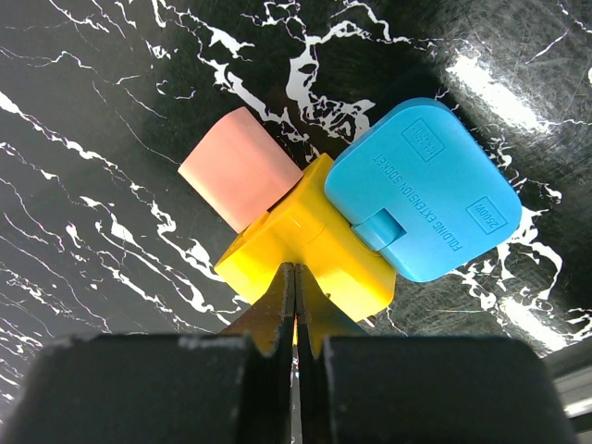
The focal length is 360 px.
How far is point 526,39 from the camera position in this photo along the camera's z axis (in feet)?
0.449

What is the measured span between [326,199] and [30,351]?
1.435ft

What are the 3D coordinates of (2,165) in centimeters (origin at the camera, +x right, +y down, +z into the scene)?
(-21.3, -4.4, 25.7)

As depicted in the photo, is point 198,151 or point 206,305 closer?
point 198,151

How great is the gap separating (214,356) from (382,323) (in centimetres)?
21.8

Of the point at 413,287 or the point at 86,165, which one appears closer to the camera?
the point at 413,287

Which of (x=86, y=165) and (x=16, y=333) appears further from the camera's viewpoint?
(x=16, y=333)

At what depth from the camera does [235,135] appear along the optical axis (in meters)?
0.153

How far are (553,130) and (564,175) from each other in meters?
0.022

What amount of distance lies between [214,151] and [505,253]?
15.4 cm

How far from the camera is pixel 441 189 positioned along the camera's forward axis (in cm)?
13.3

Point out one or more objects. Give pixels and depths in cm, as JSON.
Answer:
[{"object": "pink plug", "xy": [239, 166], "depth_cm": 15.7}, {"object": "socket", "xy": [314, 244], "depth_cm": 14.2}, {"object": "blue plug", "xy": [426, 190], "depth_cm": 13.4}]

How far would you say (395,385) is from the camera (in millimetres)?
31

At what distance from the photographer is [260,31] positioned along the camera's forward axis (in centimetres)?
16.2

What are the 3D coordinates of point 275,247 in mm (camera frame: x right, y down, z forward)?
(-10, 9, 146)

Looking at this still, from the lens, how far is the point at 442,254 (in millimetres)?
144

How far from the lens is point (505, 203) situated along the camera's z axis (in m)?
0.129

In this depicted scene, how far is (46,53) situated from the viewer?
198mm
